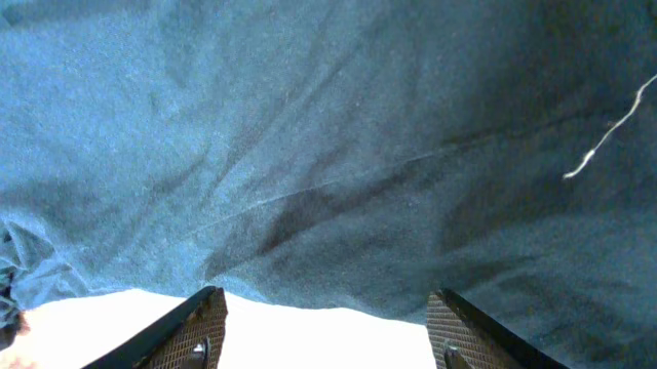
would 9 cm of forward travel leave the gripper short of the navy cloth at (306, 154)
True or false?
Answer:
False
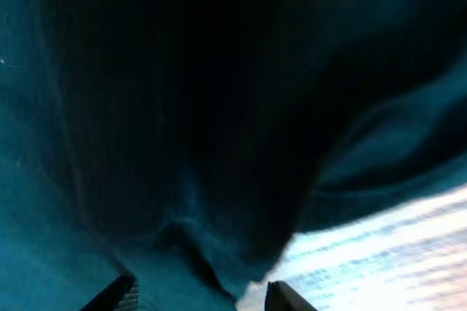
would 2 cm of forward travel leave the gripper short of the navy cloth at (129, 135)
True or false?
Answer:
False
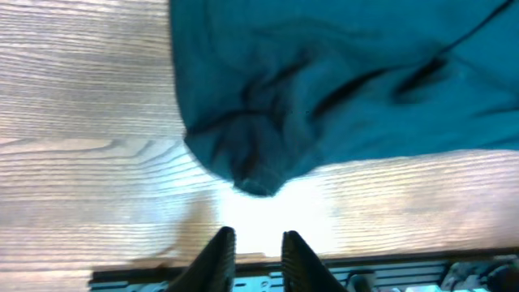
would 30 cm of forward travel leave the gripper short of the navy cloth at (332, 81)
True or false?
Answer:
False
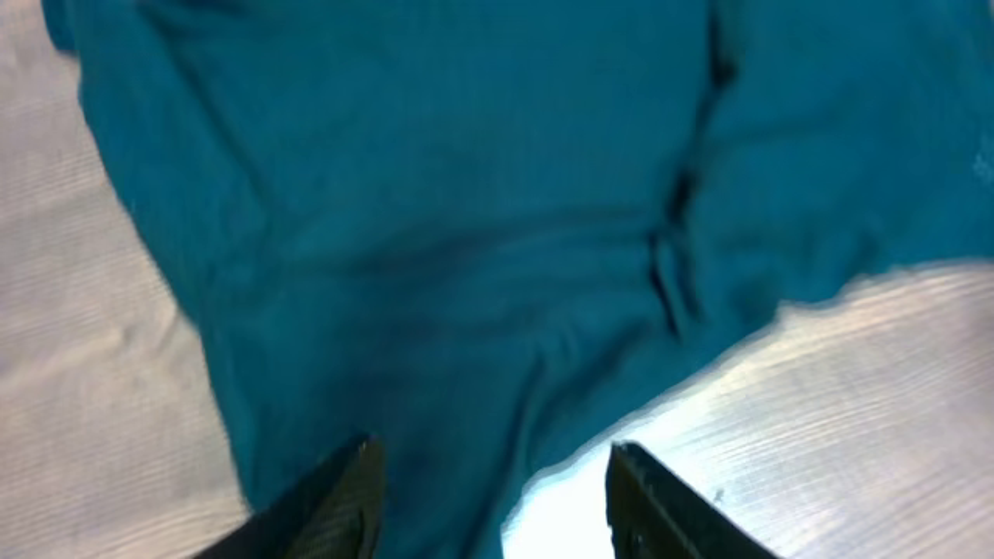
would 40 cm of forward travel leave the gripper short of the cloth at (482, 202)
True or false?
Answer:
False
